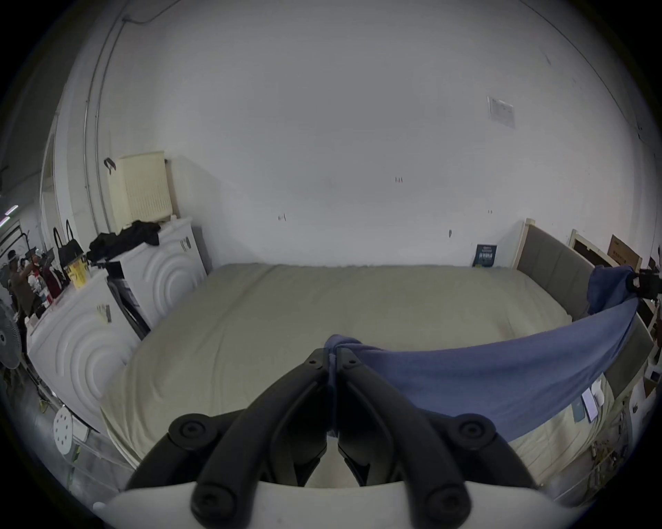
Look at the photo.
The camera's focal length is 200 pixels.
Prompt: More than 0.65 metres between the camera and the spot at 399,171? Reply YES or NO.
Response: YES

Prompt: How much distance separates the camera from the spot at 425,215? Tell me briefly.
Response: Measured from the camera, the spot at 425,215 is 99.9 centimetres away.

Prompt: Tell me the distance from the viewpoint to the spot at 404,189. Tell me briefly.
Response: Looking through the camera, the spot at 404,189 is about 95.0 centimetres away.

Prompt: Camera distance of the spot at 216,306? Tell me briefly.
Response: The spot at 216,306 lies at roughly 79.7 centimetres from the camera.

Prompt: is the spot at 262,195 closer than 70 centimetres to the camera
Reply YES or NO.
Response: NO

